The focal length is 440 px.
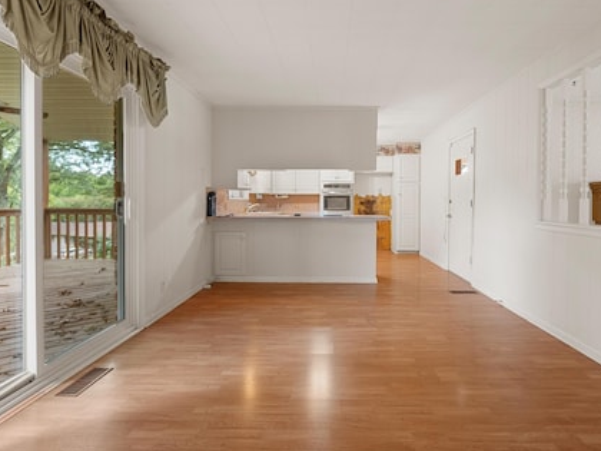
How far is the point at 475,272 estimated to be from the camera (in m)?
6.37

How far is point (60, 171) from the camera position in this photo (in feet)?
15.8

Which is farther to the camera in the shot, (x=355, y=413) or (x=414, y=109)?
(x=414, y=109)

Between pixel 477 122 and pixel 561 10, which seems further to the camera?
pixel 477 122

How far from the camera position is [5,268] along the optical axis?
17.2 ft

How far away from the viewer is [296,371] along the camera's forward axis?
3330mm

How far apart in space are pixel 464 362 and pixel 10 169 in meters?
3.63

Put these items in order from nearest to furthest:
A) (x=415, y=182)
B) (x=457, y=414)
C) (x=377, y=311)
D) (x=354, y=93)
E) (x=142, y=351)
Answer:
(x=457, y=414) → (x=142, y=351) → (x=377, y=311) → (x=354, y=93) → (x=415, y=182)

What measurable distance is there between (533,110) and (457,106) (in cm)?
231

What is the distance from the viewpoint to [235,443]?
7.89 ft

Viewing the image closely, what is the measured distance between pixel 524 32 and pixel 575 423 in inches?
122

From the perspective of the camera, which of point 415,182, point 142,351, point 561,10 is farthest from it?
point 415,182

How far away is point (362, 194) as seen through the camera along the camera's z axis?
10.1 metres

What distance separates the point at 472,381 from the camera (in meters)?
3.07

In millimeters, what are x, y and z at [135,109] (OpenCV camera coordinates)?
(-1590, -1136, 4320)

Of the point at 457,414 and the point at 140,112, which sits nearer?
the point at 457,414

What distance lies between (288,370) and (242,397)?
51cm

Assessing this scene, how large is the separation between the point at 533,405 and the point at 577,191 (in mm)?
3229

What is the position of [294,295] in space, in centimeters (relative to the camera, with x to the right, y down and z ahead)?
(-7, 93, 594)

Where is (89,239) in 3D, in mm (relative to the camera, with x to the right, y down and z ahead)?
(-2738, 170, 5974)

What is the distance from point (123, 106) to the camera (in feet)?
14.0

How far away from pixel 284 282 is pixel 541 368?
420 centimetres

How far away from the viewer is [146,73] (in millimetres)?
4129
